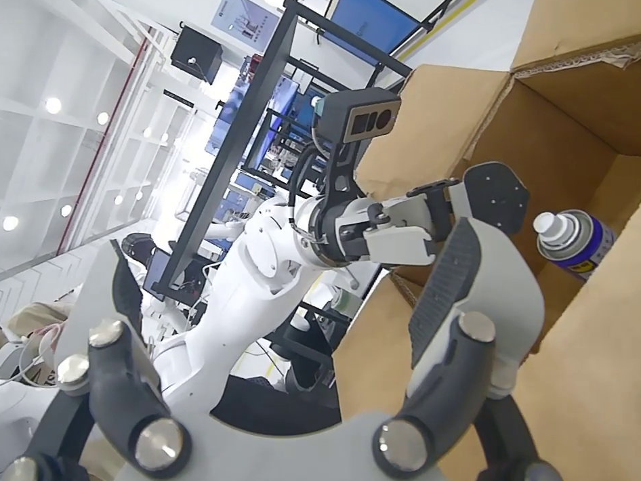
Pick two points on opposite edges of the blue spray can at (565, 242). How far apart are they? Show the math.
Real size ≈ 4.5 cm
Edges: (552, 263), (586, 213)
Size in pixels = √((586 − 552)² + (263 − 213)²) = 60 px
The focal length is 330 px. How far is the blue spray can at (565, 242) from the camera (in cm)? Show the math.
Distance from the camera = focal length × real size ÷ size in pixels = 330 × 4.5 ÷ 60 = 24.8 cm
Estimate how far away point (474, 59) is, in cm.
207.7
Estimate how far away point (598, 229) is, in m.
0.231
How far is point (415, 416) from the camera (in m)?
0.062
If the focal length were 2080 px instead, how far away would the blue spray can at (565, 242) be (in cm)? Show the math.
Distance from the camera = focal length × real size ÷ size in pixels = 2080 × 4.5 ÷ 60 = 156.0 cm
